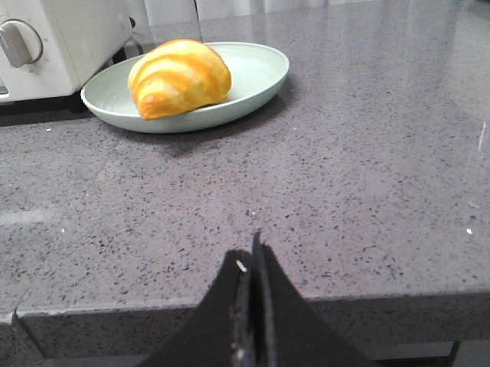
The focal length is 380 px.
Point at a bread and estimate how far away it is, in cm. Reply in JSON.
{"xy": [181, 76], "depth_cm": 27.1}
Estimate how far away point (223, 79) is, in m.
0.30
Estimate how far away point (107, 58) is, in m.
0.42
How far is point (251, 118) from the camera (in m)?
0.33
